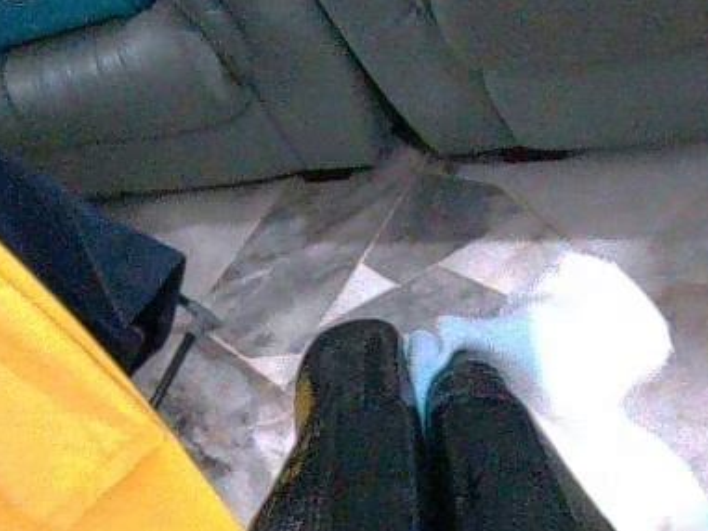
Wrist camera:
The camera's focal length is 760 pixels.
(1) Give me the range from the camera to the spot at (261, 433).
Solution: 110.7cm
(2) Tell me how far into the scene the spot at (262, 47) sits, measured from the camera.
Solution: 120.8cm
(3) Work out how far the spot at (119, 461) is from the camera's viewpoint.
Solution: 54.8cm
(4) Is the spot at (380, 41) more than 47cm from where the picture was taken?
Solution: Yep
(5) What is the depth value of the spot at (249, 2)?
Solution: 114.2cm
(6) camera to the spot at (216, 322) distance pls
Solution: 132.1cm
